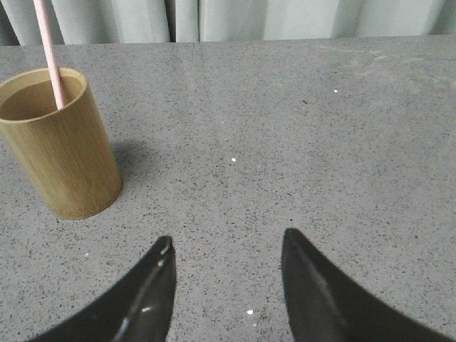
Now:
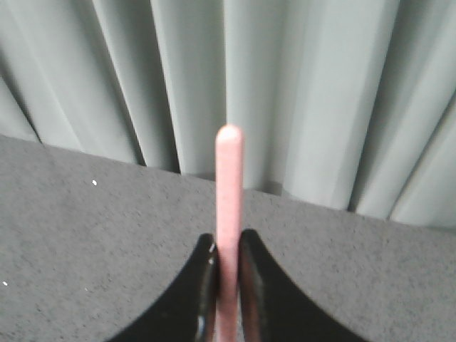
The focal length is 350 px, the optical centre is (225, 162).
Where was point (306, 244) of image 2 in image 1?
[134, 64]
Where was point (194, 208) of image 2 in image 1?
[35, 61]
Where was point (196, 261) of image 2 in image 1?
on the gripper
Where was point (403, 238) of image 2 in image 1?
[208, 49]
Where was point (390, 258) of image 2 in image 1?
[198, 59]
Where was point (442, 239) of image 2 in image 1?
[235, 44]
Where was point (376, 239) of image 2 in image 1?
[188, 52]
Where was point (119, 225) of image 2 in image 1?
out of view
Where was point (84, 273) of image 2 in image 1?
out of view
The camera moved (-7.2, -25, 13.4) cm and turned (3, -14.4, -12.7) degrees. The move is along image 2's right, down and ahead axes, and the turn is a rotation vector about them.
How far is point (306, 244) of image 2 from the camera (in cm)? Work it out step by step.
Match in image 1: (134, 64)
Lens distortion: small
Without the rotation = (134, 64) rotated by (-3, 14.4, 12.7) degrees = (245, 78)
Parallax in y = 78 - 244 = -166 px
Pixels from centre = 78 - 162 = -84 px
Depth = (focal length * move down - pixels from centre * move ahead) / parallax = (350 * (-25) - (-84) * 13.4) / (-166) = (-8750 - (-1125.6)) / (-166) = -7624.4 / (-166) = 45.9 cm
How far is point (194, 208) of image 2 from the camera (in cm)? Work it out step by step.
Match in image 1: (35, 61)
Lens distortion: small
Without the rotation = (35, 61) rotated by (-3, 14.4, 12.7) degrees = (160, 62)
Parallax in y = 62 - 208 = -146 px
Pixels from centre = 62 - 162 = -100 px
Depth = (focal length * move down - pixels from centre * move ahead) / parallax = (350 * (-25) - (-100) * 13.4) / (-146) = (-8750 - (-1340)) / (-146) = -7410 / (-146) = 50.8 cm
